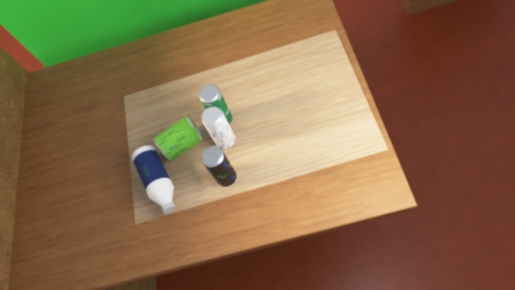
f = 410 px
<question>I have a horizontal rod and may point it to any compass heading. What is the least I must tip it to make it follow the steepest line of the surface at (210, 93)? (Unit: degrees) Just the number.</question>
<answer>0</answer>
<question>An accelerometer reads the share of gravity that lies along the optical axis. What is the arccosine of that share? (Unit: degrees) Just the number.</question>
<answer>29</answer>
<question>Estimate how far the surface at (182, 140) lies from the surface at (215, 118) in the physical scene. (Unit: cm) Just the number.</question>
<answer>12.9</answer>
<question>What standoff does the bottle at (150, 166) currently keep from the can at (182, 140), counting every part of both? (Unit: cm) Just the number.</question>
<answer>1.1</answer>
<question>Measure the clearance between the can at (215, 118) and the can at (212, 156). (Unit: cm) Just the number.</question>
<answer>5.2</answer>
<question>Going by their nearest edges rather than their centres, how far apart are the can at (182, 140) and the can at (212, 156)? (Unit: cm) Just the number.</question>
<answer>9.1</answer>
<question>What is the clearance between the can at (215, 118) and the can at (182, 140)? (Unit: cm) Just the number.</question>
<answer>2.6</answer>
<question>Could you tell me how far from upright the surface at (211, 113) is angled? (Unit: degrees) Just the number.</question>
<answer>90</answer>
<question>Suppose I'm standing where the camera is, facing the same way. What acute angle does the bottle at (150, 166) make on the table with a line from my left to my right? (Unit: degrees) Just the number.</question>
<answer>61</answer>
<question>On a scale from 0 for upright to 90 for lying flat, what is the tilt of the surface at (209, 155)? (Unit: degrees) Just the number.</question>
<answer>90</answer>
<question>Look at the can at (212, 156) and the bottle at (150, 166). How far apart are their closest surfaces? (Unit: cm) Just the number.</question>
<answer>10.5</answer>
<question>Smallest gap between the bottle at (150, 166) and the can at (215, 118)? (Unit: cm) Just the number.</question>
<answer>14.3</answer>
